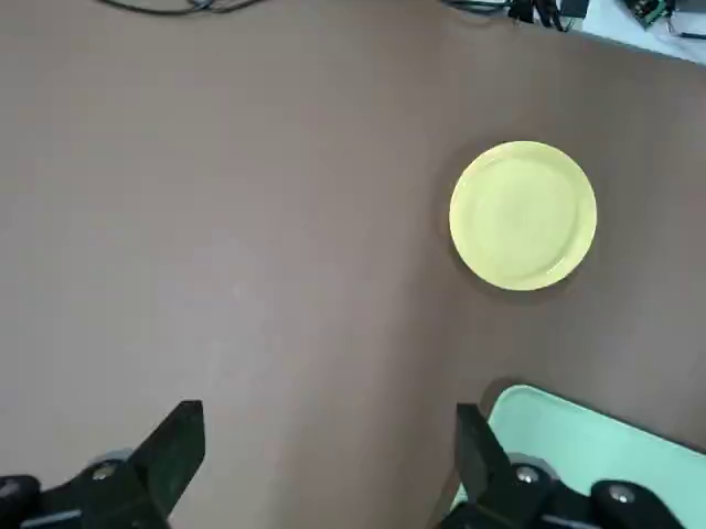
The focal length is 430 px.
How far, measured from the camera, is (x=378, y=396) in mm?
556

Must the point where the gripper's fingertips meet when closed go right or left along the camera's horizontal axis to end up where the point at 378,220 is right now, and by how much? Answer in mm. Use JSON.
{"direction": "right", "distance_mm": 39}

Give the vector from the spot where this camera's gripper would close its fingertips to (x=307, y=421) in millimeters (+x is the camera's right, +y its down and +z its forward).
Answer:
(-54, 146, 400)

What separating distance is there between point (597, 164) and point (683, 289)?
0.199m

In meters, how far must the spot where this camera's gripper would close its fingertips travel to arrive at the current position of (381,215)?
0.414

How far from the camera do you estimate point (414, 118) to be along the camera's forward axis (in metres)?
0.546

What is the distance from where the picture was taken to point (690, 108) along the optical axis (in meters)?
0.547

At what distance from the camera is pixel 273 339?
0.552m

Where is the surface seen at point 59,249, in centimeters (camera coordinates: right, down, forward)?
(-38.0, -2.7, 54.5)

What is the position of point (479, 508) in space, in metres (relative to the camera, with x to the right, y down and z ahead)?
(0.023, 0.044, 0.078)

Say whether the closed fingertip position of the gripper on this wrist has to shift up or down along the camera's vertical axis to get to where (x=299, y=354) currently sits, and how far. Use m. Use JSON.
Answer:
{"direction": "down", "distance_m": 0.057}

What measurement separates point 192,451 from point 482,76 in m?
0.556

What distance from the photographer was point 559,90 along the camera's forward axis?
0.546 m

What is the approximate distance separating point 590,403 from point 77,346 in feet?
2.209

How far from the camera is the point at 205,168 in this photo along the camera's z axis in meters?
0.545

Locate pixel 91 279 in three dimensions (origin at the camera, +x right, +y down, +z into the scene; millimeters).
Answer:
(-340, 11, 547)

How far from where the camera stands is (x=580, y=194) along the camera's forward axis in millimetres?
538

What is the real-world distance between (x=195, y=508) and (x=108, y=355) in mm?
231

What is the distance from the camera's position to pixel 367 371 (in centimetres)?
55.5

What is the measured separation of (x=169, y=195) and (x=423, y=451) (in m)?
0.466

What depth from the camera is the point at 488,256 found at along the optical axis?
54.6cm

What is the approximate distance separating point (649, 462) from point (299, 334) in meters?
0.490
